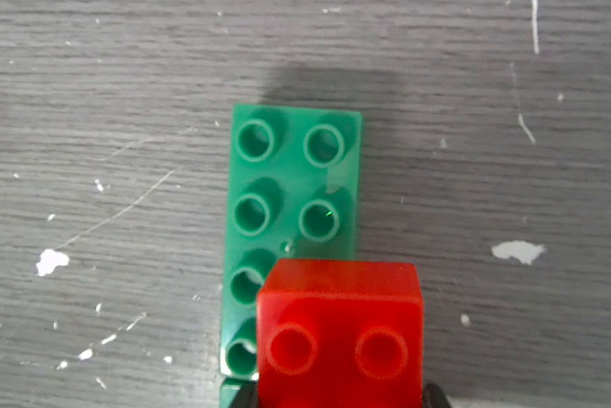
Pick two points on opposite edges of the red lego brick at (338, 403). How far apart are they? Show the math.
Physical size ≈ 3.0 cm
Edge pixels: (260, 403), (420, 403)
Size in the image = 420 - 260 = 160 px
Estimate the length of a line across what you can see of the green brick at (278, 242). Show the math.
Physical size ≈ 2.9 cm
Edge pixels: (225, 240), (355, 247)
Size in the image = √((355 - 225)² + (247 - 240)²) = 130 px
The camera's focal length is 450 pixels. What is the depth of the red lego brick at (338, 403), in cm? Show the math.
Depth = focal length × physical size / size in the image = 450 × 3.0 / 160 = 8.4 cm
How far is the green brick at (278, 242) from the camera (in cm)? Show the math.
Depth = focal length × physical size / size in the image = 450 × 2.9 / 130 = 10.0 cm
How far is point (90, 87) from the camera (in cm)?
12.4
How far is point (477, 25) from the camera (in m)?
0.110
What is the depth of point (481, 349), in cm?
11.5
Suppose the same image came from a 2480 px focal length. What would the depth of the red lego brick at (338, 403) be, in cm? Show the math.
Depth = focal length × physical size / size in the image = 2480 × 3.0 / 160 = 46.5 cm
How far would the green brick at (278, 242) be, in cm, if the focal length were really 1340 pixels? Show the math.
Depth = focal length × physical size / size in the image = 1340 × 2.9 / 130 = 29.9 cm
